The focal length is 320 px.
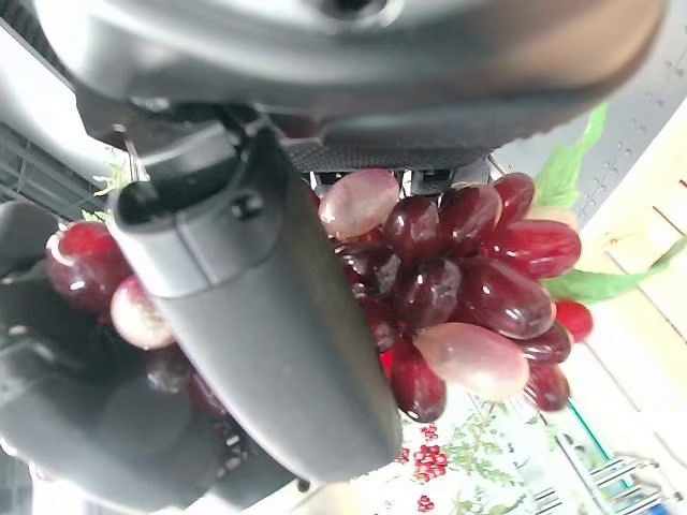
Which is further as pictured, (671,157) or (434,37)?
(671,157)

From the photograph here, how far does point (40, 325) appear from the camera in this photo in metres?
0.082

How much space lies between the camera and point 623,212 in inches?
18.78

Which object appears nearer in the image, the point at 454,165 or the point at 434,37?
the point at 434,37

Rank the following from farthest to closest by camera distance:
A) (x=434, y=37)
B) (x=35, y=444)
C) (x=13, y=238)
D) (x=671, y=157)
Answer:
(x=671, y=157), (x=13, y=238), (x=35, y=444), (x=434, y=37)

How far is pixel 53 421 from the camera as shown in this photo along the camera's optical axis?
0.255 ft

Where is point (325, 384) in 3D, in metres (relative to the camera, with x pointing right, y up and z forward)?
(-0.004, -0.023, 0.065)

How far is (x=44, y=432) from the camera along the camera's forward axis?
0.078m

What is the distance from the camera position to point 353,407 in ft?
0.231

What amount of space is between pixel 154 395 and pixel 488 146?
115 mm

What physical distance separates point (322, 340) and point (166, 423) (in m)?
0.073

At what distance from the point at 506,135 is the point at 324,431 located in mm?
70

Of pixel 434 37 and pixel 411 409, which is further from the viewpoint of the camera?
pixel 411 409

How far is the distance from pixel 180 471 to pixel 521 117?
0.133 m

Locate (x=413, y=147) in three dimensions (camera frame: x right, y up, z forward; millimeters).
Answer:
(15, 26, 68)

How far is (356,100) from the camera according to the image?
50 mm

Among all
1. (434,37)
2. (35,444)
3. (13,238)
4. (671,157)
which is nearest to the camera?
(434,37)

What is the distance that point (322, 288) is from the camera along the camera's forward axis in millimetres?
62

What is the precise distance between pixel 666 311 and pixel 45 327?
721 millimetres

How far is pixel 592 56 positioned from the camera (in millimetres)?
46

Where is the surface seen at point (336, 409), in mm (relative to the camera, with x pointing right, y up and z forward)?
(-2, -30, 68)

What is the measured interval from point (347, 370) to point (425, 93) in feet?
0.172

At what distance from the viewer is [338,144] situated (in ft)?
0.216
